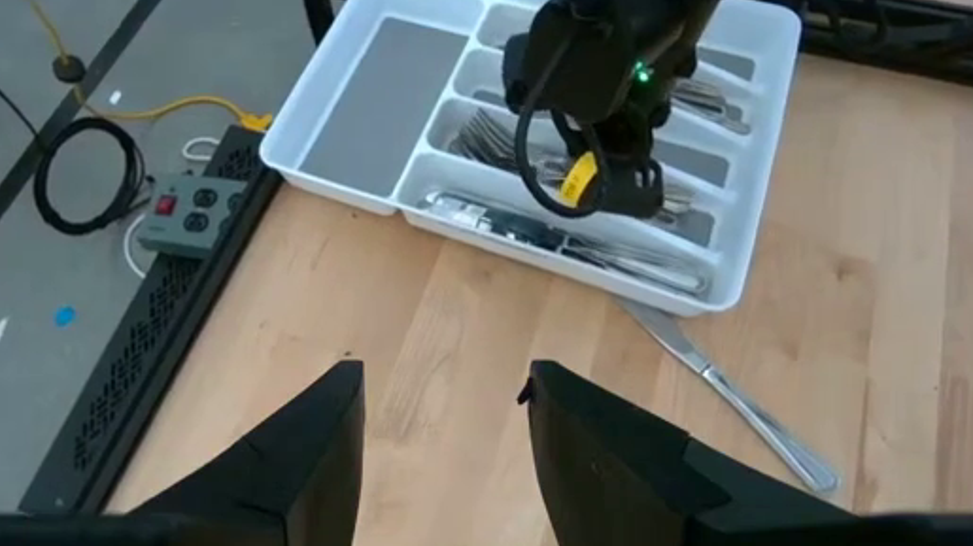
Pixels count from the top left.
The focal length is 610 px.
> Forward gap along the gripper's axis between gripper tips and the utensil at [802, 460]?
259 millimetres
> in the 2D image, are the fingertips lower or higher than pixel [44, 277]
lower
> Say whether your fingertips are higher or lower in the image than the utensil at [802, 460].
higher
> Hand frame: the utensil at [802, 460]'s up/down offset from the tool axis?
204 millimetres down
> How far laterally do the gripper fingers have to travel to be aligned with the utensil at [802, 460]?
270 millimetres to the right
